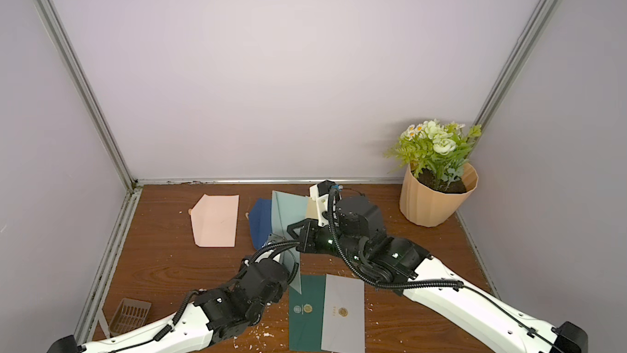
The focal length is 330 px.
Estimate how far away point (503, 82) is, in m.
0.936
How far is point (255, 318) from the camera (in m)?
0.611
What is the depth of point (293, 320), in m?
0.903
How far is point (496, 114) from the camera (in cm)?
100.5
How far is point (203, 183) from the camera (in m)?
1.271
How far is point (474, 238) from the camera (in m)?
1.127
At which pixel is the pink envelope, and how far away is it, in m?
(214, 218), 1.129 m
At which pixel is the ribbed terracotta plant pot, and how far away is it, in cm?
(424, 205), 100.9 cm
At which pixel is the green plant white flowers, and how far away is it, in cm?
(437, 149), 89.9 cm
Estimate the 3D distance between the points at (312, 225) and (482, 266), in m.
0.756
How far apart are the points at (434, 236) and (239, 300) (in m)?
0.771
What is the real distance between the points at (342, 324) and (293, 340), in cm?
14.3
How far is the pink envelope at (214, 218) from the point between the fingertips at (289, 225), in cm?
45.7
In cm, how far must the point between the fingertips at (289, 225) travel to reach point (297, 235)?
4.3
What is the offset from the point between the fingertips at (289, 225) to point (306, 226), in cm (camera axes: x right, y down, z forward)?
2.6, -0.1, -9.8
